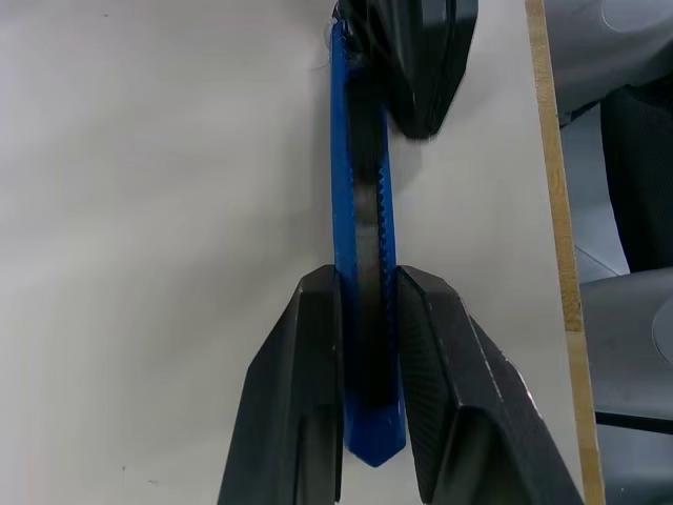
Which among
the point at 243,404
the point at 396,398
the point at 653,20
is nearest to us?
the point at 243,404

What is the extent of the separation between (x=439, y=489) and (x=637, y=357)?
0.28 m

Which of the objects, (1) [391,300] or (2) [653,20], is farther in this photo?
(2) [653,20]

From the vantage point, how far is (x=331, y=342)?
6.7 centimetres

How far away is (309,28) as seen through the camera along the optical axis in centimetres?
12.7

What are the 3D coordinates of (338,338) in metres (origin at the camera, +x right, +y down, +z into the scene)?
(0.000, 0.014, 0.068)

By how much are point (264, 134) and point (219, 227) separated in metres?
0.03

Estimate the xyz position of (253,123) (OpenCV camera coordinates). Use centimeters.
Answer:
(-2.3, -3.7, 11.9)

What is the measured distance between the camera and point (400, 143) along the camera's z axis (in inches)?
4.45

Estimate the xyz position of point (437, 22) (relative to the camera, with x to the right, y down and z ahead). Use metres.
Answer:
(0.021, -0.048, 0.086)

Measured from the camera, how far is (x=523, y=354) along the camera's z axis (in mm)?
99

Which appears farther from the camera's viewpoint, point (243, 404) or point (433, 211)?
point (433, 211)

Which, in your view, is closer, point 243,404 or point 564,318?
point 243,404

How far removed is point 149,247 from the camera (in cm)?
11.0

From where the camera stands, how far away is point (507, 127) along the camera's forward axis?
0.11 meters

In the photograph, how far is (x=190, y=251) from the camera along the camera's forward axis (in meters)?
0.11

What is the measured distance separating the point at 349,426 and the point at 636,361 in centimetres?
27.3

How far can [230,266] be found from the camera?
0.11 metres

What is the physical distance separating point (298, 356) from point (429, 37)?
71 mm

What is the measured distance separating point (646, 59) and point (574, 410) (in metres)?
0.36

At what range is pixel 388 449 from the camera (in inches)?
3.48

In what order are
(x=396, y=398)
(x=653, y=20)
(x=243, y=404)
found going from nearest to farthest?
(x=243, y=404)
(x=396, y=398)
(x=653, y=20)

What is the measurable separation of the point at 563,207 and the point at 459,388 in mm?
70
